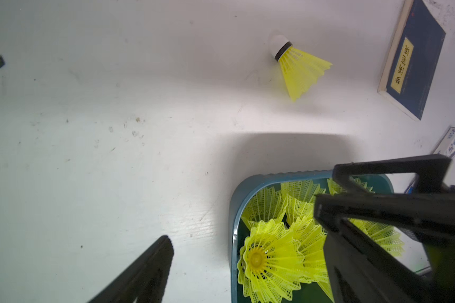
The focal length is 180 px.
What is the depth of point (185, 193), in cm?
22.0
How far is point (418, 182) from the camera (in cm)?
13.9
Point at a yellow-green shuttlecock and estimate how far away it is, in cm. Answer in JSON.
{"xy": [302, 67], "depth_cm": 23.0}
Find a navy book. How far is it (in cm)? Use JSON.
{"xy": [419, 37], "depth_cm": 33.5}
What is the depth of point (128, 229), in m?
0.203
